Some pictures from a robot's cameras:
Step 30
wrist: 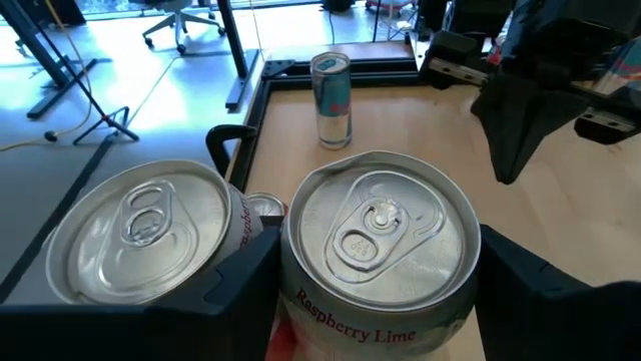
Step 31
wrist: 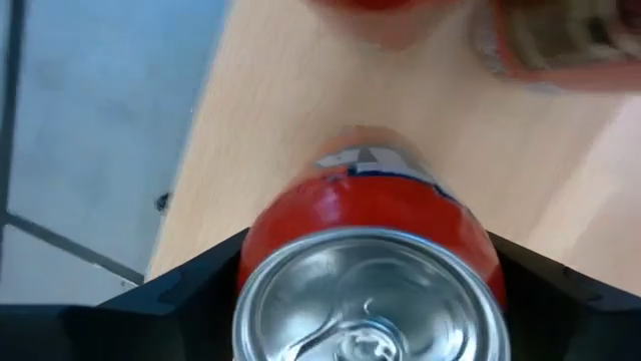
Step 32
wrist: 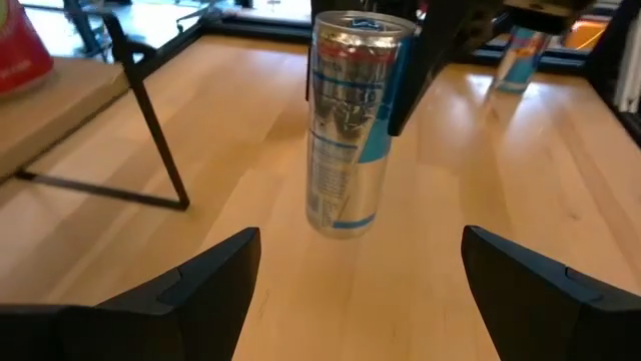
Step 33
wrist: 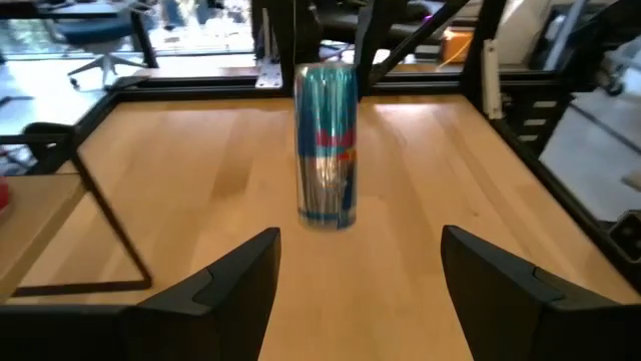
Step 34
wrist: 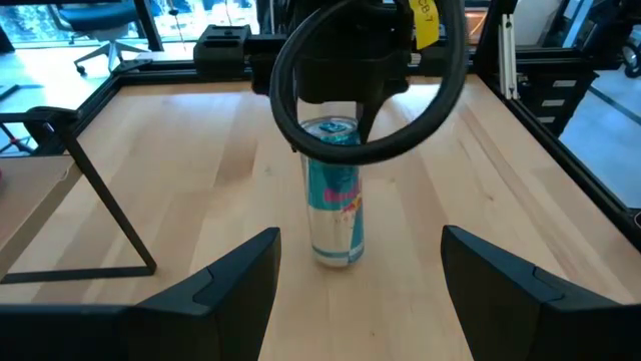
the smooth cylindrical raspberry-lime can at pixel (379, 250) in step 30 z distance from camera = 87 millimetres
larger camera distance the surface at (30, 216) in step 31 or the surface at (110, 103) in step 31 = the surface at (30, 216) in step 31
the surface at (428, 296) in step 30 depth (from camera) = 79 millimetres
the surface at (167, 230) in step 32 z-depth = 304 millimetres
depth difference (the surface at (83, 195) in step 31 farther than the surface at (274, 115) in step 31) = 975 millimetres
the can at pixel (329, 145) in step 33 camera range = 244 millimetres
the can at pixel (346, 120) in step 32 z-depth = 163 millimetres
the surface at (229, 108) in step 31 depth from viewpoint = 178 millimetres
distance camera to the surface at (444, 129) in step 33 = 579 millimetres
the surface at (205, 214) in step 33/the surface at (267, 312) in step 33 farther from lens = the surface at (205, 214) in step 33
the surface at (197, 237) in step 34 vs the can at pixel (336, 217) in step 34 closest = the can at pixel (336, 217) in step 34
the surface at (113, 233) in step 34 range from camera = 364 millimetres
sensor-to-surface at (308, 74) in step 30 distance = 650 millimetres
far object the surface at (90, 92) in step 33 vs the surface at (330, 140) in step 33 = the surface at (90, 92) in step 33
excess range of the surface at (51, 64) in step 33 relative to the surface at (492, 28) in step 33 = 2461 millimetres
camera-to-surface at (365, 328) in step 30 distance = 80 millimetres
